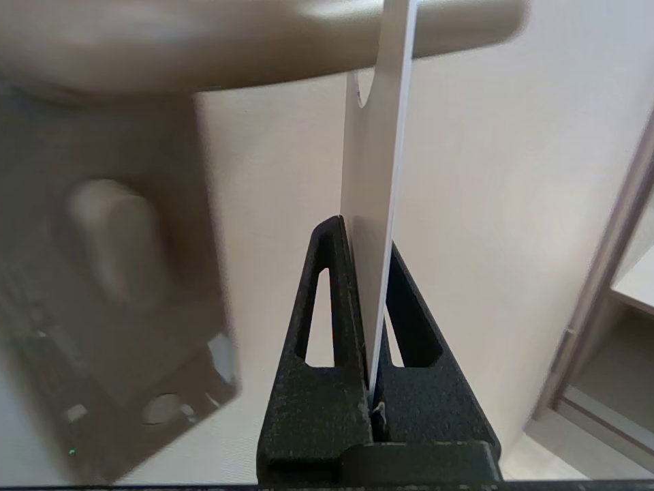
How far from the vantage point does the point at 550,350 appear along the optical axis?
0.944 meters

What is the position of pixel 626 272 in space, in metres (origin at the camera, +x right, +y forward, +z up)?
(0.647, 0.977, -0.058)

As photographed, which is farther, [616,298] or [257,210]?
[616,298]

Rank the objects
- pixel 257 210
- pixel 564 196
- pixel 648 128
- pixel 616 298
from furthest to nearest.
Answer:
pixel 616 298 → pixel 648 128 → pixel 564 196 → pixel 257 210

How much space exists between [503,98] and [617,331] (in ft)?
3.810

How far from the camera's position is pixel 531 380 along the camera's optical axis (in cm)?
91.6

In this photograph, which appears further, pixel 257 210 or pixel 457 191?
pixel 457 191

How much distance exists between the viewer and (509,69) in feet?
1.222

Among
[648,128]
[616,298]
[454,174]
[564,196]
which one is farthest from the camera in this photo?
[616,298]

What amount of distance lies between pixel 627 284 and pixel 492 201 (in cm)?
70.1

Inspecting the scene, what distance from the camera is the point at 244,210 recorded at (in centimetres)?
23.4

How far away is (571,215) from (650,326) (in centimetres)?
87.8

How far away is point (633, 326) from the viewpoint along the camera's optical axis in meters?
1.281

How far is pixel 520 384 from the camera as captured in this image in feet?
2.813

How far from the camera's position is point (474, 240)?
450 mm

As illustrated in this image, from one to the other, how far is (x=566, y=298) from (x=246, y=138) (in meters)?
0.804

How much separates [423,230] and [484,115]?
107 millimetres

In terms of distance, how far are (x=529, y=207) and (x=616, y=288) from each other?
57.8cm

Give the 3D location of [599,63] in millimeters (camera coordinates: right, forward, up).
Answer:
(305, 507, 204)

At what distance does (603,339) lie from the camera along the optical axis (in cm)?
115.3

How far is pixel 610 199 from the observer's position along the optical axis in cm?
77.1

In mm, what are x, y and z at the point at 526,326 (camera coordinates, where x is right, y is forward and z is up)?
(319, 719, -130)
